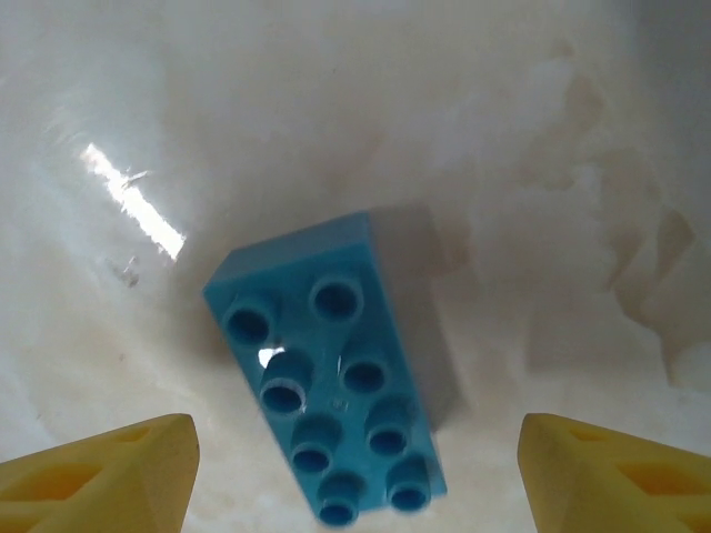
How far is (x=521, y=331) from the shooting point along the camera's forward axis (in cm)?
10.3

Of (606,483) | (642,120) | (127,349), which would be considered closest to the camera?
(606,483)

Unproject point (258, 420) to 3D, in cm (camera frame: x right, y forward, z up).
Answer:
(-2.5, 11.4, -3.9)

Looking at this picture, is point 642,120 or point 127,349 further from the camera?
point 127,349

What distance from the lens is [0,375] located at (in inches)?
4.29

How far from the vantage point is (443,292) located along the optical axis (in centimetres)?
9.9

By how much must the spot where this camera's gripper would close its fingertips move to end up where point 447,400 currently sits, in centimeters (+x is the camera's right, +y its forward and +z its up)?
(2.3, 1.7, 0.3)

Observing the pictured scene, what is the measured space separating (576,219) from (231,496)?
117 mm

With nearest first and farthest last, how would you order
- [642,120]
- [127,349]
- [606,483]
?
[606,483] < [642,120] < [127,349]

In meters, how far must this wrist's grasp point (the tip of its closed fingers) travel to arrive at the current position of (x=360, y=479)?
0.009

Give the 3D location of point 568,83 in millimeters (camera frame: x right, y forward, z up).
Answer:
(40, 82, 36)

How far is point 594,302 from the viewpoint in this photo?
10.0 cm

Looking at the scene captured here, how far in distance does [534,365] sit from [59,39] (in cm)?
12.2

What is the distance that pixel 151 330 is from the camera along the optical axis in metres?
0.10

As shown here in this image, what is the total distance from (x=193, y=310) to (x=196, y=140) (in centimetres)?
3.9

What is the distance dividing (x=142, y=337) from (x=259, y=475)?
0.167 ft

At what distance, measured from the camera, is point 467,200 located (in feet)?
0.30

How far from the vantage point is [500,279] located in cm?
9.8

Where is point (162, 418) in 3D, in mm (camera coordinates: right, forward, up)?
(-38, 86, -29)

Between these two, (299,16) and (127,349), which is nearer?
(299,16)

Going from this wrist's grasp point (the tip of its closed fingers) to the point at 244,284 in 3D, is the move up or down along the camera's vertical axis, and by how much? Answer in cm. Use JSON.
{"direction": "up", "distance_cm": 3.3}

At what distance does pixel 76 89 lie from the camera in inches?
3.28

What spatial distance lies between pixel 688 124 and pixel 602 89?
19 millimetres

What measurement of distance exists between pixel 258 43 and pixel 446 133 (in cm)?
3.9

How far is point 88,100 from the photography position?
0.08 metres

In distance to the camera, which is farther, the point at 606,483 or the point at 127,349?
the point at 127,349

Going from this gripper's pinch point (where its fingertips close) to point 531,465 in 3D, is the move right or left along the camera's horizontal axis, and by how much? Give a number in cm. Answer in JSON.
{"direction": "right", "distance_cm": 3.5}
